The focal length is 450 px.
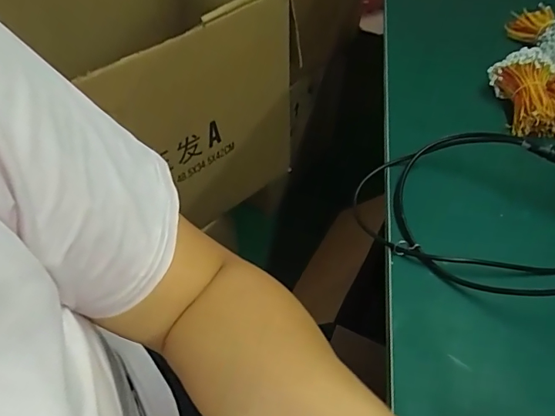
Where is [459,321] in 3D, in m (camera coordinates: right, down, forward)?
(0.159, 0.100, 0.381)

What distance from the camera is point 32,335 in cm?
17.8

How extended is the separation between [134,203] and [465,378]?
0.291 meters

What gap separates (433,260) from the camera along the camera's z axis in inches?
16.32

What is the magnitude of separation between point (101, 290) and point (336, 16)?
1.294m

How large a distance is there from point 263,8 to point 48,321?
64.0 centimetres

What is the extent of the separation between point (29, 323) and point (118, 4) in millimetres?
1064

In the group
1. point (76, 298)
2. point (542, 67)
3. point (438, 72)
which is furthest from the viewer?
point (438, 72)

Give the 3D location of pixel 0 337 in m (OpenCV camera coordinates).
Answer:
(-0.099, 0.047, 0.168)

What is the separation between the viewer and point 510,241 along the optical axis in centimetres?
52.9

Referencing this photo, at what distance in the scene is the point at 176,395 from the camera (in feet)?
1.416

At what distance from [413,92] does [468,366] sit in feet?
4.997

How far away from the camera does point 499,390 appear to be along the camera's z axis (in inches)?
13.70

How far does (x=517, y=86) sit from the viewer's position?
57.5 cm

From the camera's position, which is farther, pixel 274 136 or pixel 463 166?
pixel 274 136

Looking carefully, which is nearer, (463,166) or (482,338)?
(482,338)

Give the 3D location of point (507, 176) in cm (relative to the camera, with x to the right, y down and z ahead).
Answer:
(25.7, -3.4, 49.0)

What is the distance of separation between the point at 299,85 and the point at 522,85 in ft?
2.916

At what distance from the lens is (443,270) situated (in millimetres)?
410

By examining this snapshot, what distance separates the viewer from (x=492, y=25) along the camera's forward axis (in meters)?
1.210

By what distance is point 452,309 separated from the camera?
38.9 cm

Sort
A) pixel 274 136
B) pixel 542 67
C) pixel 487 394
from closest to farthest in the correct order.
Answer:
pixel 487 394 < pixel 542 67 < pixel 274 136

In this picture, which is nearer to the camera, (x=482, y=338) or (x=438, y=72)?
(x=482, y=338)
